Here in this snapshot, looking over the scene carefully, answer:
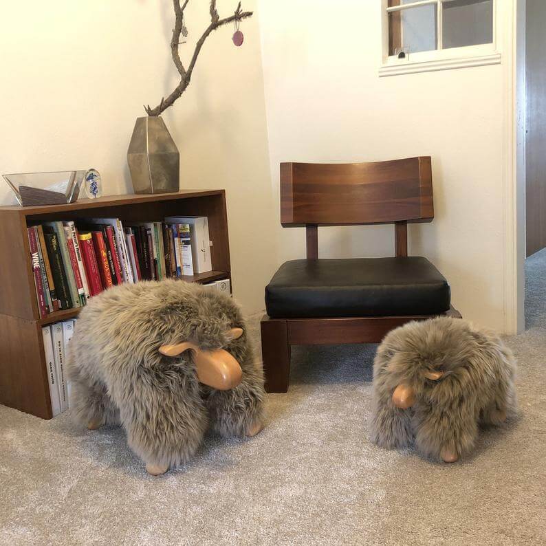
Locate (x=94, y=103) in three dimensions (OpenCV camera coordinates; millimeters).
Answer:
(-644, -612, 2082)

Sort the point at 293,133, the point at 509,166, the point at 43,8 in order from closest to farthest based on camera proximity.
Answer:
the point at 43,8
the point at 509,166
the point at 293,133

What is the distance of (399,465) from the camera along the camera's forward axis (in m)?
1.42

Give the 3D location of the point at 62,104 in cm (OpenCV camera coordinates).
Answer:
(-72, -58, 199)

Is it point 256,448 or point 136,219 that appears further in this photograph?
point 136,219

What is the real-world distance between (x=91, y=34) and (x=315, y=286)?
47.4 inches

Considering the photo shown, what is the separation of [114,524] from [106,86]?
5.01 ft

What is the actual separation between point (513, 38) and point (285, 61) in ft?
3.17

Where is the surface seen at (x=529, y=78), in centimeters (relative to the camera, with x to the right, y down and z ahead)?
(167, -127, 377)

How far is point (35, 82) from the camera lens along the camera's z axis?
1.90 meters

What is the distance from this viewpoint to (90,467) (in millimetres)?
1480

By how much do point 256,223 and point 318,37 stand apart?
0.87 m

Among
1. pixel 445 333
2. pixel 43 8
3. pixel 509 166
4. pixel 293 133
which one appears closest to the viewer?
pixel 445 333

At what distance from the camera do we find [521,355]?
2102 millimetres

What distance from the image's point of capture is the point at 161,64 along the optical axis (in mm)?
2283

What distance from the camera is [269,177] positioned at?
278 cm

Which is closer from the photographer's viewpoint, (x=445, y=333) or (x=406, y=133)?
(x=445, y=333)

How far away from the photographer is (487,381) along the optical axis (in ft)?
4.78

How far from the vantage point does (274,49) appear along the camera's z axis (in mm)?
2631

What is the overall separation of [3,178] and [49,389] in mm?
683

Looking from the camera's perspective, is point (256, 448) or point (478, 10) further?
point (478, 10)

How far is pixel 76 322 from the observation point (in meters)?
1.61

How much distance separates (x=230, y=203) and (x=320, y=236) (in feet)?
1.46
